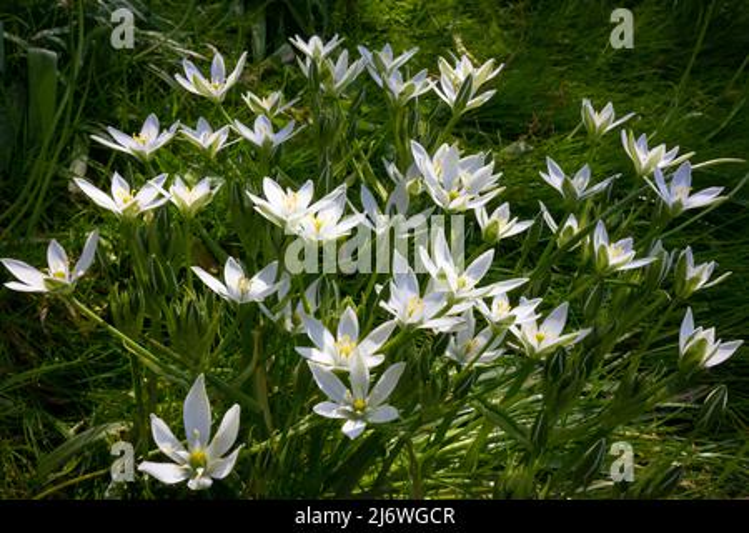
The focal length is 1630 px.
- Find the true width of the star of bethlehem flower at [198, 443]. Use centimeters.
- 3.6 cm
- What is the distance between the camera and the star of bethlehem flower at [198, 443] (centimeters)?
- 57.0 cm
